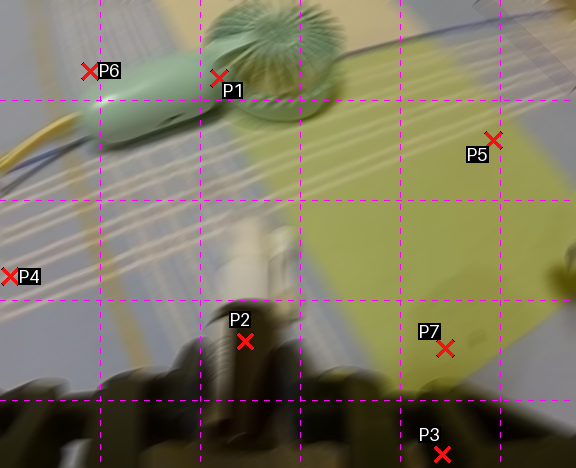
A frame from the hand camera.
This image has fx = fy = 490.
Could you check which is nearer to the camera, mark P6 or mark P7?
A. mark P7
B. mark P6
A
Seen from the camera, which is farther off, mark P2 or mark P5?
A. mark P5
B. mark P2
A
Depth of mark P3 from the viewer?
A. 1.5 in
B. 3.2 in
B
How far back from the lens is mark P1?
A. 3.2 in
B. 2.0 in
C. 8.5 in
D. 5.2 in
C
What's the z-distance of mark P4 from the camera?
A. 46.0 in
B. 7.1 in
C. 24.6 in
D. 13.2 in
B
